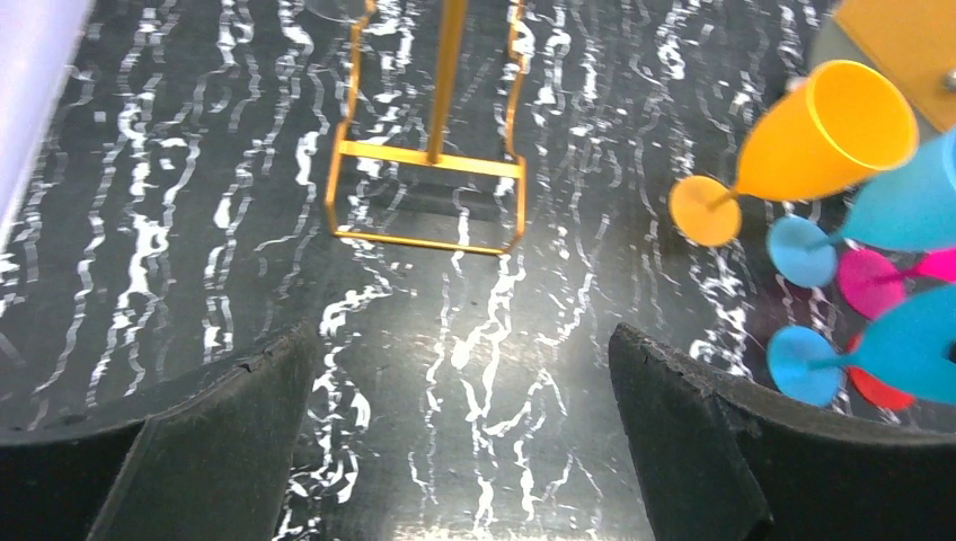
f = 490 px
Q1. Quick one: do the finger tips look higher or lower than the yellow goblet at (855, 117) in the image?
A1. lower

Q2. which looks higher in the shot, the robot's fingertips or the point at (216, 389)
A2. the robot's fingertips

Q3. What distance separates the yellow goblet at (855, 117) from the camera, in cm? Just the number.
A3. 35.7

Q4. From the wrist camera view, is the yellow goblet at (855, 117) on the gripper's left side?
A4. no

